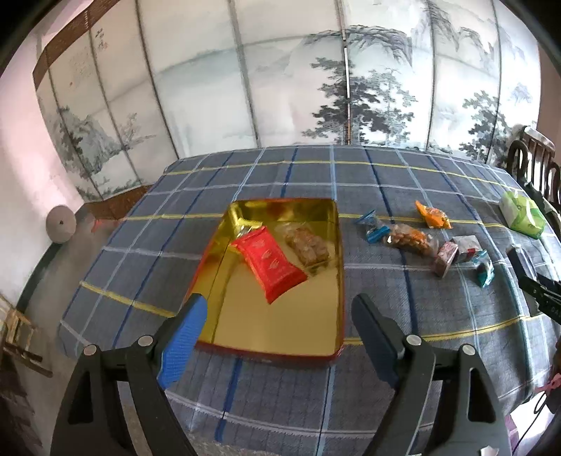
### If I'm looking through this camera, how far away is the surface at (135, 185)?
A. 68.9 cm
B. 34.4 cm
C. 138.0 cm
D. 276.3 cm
C

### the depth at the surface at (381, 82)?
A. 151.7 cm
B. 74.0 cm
B

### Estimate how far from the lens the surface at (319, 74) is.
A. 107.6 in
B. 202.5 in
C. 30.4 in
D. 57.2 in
C

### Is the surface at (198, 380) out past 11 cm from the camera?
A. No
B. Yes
B

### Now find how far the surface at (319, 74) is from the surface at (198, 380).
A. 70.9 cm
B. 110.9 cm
B

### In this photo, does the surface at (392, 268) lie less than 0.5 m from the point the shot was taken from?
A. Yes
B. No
A

